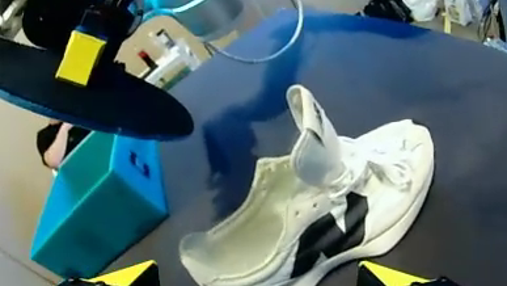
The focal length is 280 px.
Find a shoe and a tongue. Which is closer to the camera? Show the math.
Shoe: at (333, 204), depth ≈ 23.0 cm
Tongue: at (316, 155), depth ≈ 19.7 cm
Comparison: 19.7 < 23.0
Closer: tongue
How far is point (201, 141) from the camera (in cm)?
59.8
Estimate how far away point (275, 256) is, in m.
0.22
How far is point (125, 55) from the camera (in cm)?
211.0
